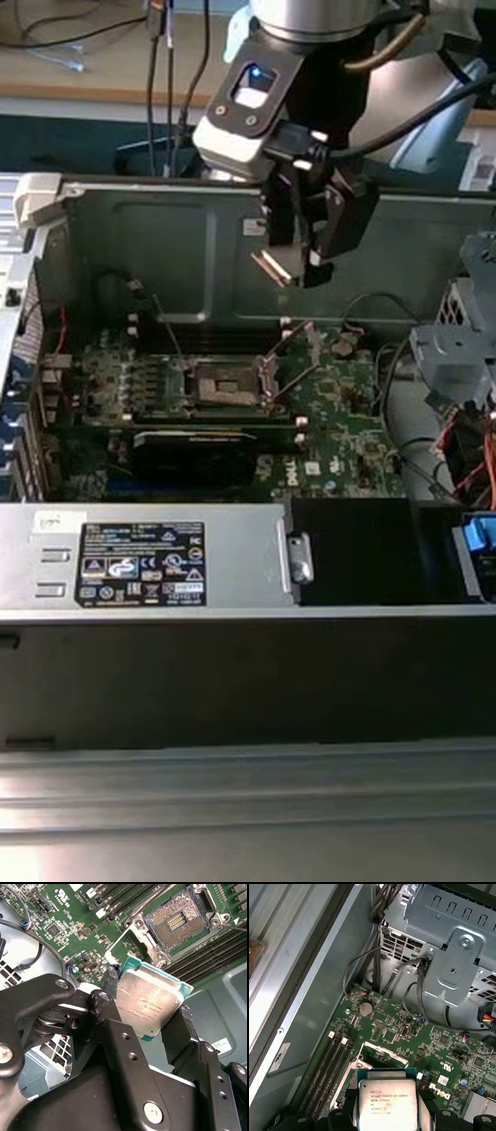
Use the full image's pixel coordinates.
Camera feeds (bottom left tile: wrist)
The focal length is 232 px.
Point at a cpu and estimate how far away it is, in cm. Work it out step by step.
Location: (147, 1000)
Opposite edges: (117, 986), (172, 1015)
Size in pixels = √((172 − 117)² + (1015 − 986)²) = 62 px
Physical size ≈ 3.9 cm
Depth = focal length × physical size ÷ size in pixels = 232 × 3.9 ÷ 62 = 14.6 cm
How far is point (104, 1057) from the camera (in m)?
0.09
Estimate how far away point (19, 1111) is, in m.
0.06
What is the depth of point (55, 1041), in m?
0.31
